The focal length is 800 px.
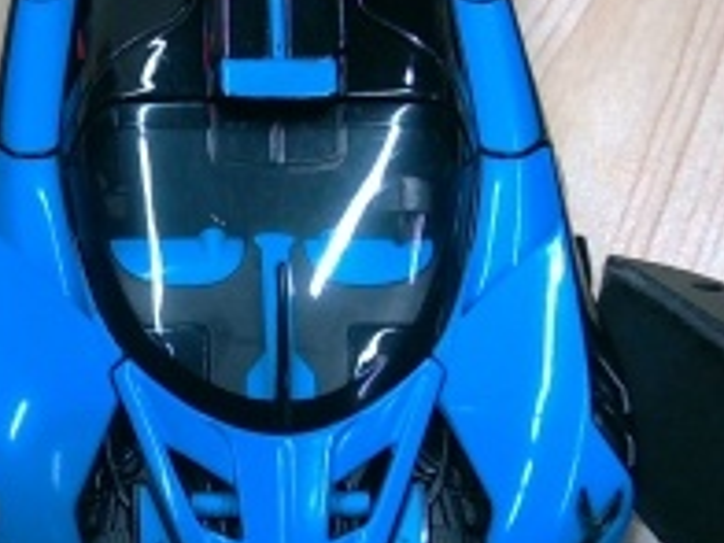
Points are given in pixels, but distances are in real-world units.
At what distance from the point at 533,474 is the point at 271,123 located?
0.134ft

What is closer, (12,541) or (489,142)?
(12,541)

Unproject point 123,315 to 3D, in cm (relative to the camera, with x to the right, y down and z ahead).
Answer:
(-2.2, 0.4, 7.3)

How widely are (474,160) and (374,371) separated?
2.5 cm

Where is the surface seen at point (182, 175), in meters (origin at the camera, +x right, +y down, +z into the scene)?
(-0.018, -0.009, 0.077)

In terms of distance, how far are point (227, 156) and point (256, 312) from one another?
16 mm

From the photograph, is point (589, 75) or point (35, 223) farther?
point (589, 75)

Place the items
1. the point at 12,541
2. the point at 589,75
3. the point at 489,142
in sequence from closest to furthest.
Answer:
the point at 12,541 → the point at 489,142 → the point at 589,75

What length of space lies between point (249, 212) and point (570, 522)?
1.65 inches

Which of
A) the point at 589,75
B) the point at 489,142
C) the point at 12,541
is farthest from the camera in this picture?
the point at 589,75

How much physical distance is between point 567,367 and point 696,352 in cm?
1.2

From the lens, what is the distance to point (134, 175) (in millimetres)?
77

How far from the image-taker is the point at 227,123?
0.079 metres

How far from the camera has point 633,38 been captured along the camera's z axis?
14.1cm

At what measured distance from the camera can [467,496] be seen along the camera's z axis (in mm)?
73

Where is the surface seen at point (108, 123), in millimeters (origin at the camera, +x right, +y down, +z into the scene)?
(-25, -15, 78)

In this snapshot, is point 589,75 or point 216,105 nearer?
point 216,105

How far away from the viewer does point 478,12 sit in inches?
3.82

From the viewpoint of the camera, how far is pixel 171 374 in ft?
0.234

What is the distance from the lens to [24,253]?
0.245 ft

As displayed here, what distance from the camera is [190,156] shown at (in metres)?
0.078

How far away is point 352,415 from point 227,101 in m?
0.033

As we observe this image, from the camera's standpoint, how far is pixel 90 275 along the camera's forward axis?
7.4 cm
